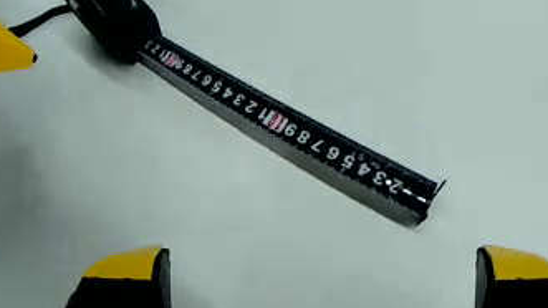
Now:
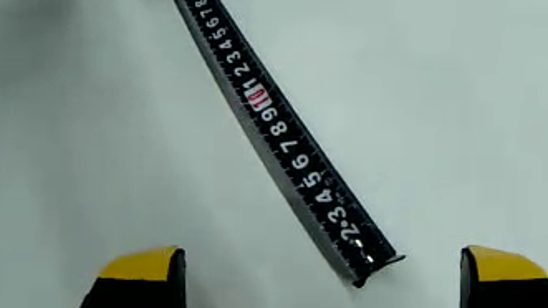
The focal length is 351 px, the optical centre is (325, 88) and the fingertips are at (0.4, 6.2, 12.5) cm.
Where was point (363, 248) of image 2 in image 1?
[412, 193]
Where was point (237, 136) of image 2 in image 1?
[271, 158]
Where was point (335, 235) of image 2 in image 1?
[387, 193]
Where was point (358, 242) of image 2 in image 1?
[406, 191]
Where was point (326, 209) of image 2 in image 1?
[370, 177]
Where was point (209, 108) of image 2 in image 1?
[235, 148]
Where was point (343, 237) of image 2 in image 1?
[393, 192]
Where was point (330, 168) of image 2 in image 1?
[357, 146]
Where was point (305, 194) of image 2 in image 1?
[349, 174]
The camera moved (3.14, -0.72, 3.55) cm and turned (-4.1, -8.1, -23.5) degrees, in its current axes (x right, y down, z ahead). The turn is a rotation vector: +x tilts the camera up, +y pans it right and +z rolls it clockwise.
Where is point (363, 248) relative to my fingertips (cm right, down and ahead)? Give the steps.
Match in image 1: (412, 193)
Lens distortion: significant, but it mostly cancels in the depth
With the camera's turn undone = (412, 193) rotated by (4.1, 8.1, 23.5) degrees = (417, 206)
Shift in x = 417 − 363 = 54 px
Pixels from centre = 417 − 325 = 92 px
Depth = (focal length × move right − pixels from centre × move ahead) / shift = (351 × 3.14 − 92 × 3.55) / 54 = (1102.14 − 326.6) / 54 = 775.54 / 54 = 14.4 cm
Right of the camera ≈ 1.7 cm
Down from the camera ≈ 7.1 cm
Offset = (right, down, depth) − fingertips = (1.7, 7.1, 14.4) − (0.4, 6.2, 12.5) = (1.3, 0.9, 1.9) cm
Between the fingers? no
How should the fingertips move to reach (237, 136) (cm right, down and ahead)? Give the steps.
Match in image 1: (271, 158)
Lens distortion: small
With the camera's turn undone = (271, 158) rotated by (4.1, 8.1, 23.5) degrees = (302, 115)
Shift in x = 302 − 237 = 65 px
Pixels from centre = 302 − 325 = -23 px
Depth = (focal length × move right − pixels from centre × move ahead) / shift = (351 × 3.14 − (-23) × 3.55) / 65 = (1102.14 − (-81.65)) / 65 = 1183.79 / 65 = 18.2 cm
Right of the camera = (x − centre x) × depth / focal length = (237 − 325) × 18.2 / 351 = -4.6 cm
Down from the camera = (y − centre y) × depth / focal length = (136 − 88) × 18.2 / 351 = 2.5 cm
Offset = (right, down, depth) − fingertips = (-4.6, 2.5, 18.2) − (0.4, 6.2, 12.5) = (-5.0, -3.7, 5.7) cm
Between the fingers? no
